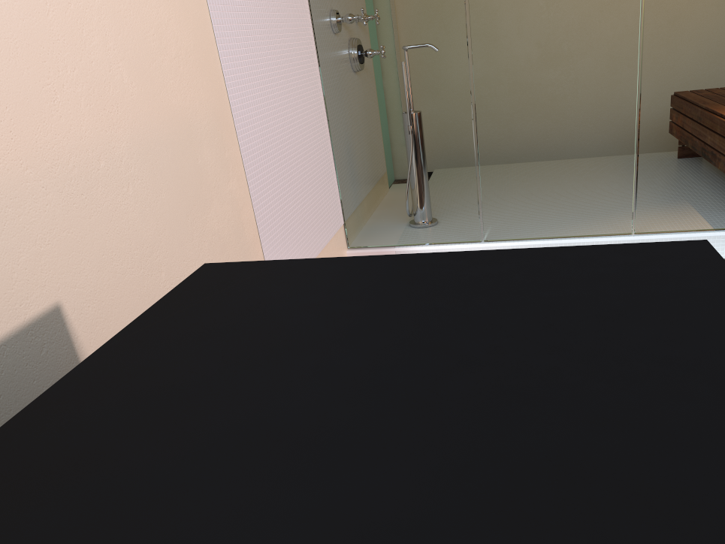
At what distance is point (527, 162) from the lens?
3012 millimetres

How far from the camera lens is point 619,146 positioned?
2.91 metres

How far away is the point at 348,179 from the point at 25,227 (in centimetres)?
212

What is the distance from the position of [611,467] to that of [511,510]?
0.31 feet

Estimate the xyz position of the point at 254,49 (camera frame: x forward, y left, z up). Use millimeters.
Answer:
(2302, 368, 756)

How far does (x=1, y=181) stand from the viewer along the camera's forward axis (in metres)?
1.14

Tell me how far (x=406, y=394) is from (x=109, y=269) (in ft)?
3.16

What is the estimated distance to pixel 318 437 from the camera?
0.60 meters

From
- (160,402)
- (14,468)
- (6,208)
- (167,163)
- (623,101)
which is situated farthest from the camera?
(623,101)

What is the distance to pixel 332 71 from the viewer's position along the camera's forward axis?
120 inches

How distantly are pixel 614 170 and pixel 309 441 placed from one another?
2689 mm

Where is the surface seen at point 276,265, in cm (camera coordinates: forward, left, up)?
(110, 14, 1)

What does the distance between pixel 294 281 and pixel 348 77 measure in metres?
2.21

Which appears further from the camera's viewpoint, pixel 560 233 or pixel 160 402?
pixel 560 233

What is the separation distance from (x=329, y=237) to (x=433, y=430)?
2477 mm

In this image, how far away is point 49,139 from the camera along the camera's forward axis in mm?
1266

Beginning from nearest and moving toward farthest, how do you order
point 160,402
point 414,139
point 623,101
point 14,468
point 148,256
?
point 14,468 → point 160,402 → point 148,256 → point 623,101 → point 414,139

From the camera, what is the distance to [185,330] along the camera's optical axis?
2.89ft

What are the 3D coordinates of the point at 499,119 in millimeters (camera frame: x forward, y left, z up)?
(2966, -607, 674)

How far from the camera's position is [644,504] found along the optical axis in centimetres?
47

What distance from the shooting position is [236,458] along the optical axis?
0.59 m

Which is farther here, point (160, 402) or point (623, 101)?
point (623, 101)

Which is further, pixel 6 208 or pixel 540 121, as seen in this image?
pixel 540 121
